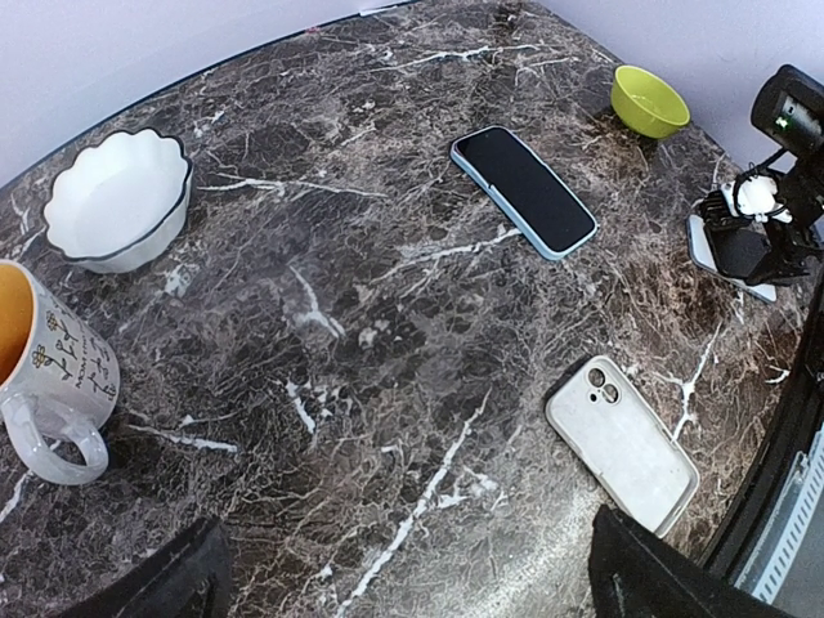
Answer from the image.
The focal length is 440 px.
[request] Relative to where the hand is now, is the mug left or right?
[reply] left
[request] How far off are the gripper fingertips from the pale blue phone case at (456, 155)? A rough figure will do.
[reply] 37 centimeters
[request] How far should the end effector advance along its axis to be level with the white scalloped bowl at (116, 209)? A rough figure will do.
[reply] 27 centimeters
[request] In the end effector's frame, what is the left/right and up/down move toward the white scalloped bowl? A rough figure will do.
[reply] left by 26 centimeters, up by 4 centimeters
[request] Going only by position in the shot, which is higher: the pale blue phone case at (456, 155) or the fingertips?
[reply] the pale blue phone case at (456, 155)
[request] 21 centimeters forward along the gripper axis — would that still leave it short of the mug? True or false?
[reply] false
